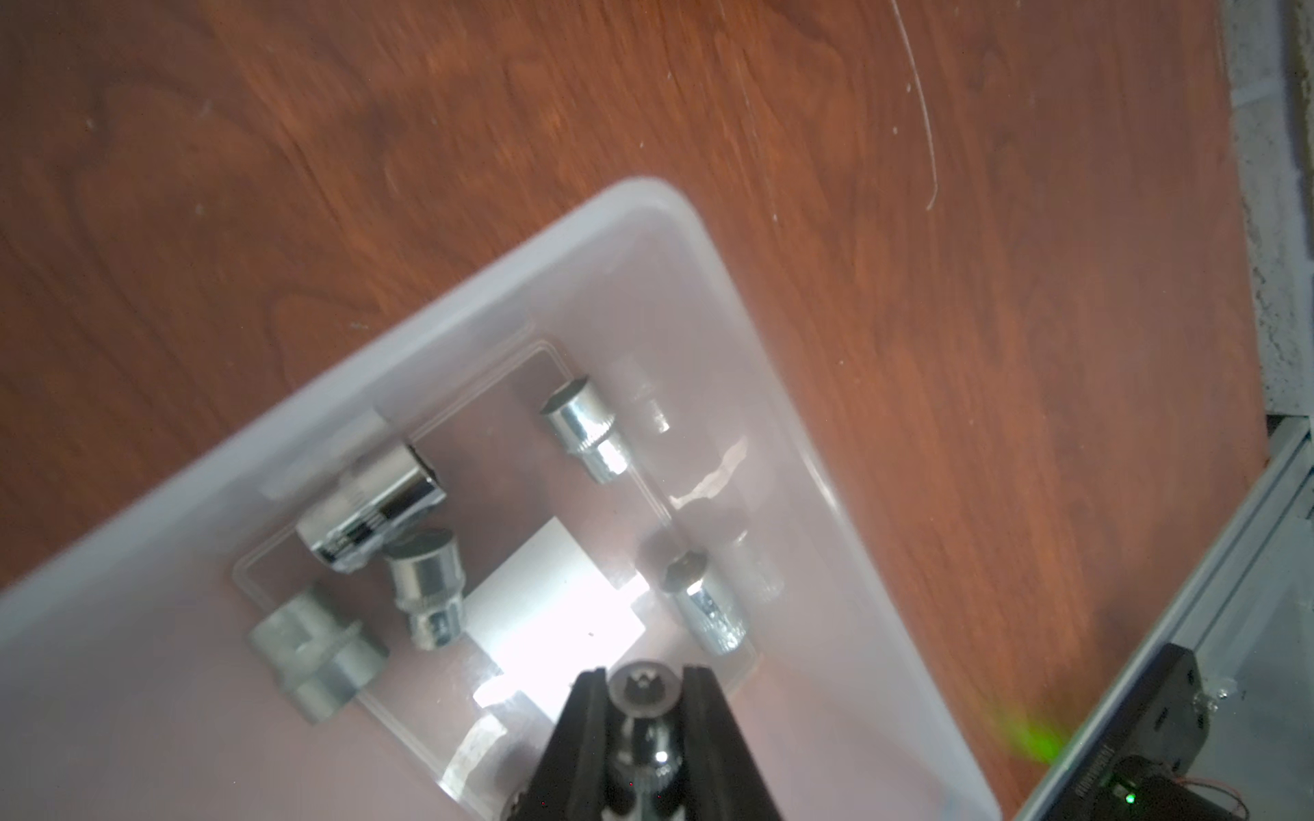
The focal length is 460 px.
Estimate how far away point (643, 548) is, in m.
0.14
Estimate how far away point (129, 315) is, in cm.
9.3
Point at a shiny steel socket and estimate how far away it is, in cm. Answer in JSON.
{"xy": [421, 557], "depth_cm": 10.3}
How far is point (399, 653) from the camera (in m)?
0.12
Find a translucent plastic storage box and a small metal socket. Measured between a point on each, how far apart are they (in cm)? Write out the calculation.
Translucent plastic storage box: at (148, 720), depth ≈ 9.8 cm
Small metal socket: at (582, 420), depth ≈ 12.1 cm
Offset across the image ≈ 10.8 cm
Depth offset = 12.1 - 9.8 = 2.3 cm
Straight-line distance = √(offset across the image² + depth offset²) = √(10.8² + 2.3²) = 11.0 cm
